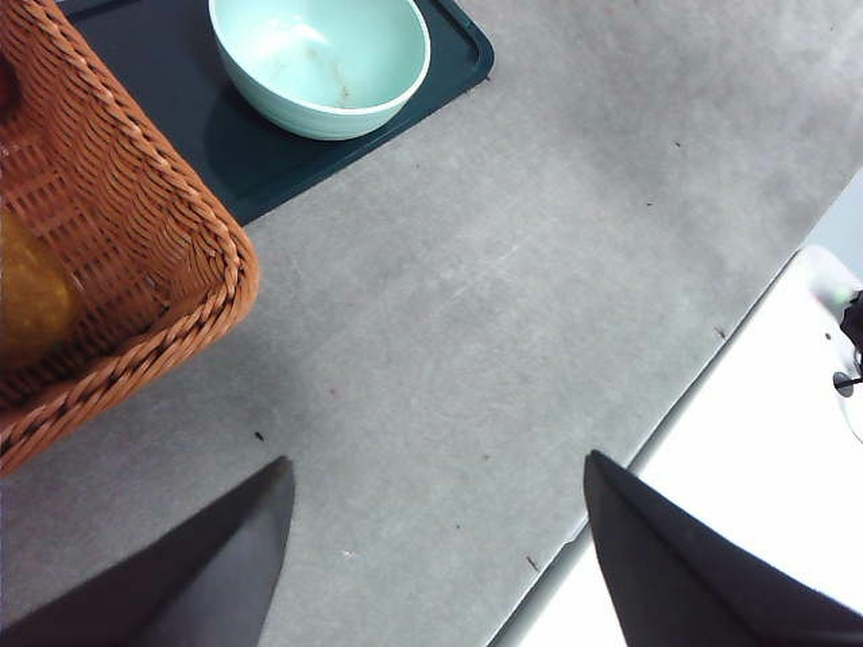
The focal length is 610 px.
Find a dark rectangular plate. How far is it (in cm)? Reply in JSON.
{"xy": [157, 43], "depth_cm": 36.0}
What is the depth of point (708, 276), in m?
0.450
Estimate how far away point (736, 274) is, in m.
0.461
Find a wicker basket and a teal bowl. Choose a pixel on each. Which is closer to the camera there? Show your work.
Wicker basket: pixel (163, 263), depth ≈ 29.4 cm
Teal bowl: pixel (328, 68), depth ≈ 39.3 cm
Compare the depths: 29.4 < 39.3
Closer to the camera: wicker basket
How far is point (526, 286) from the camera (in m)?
0.392
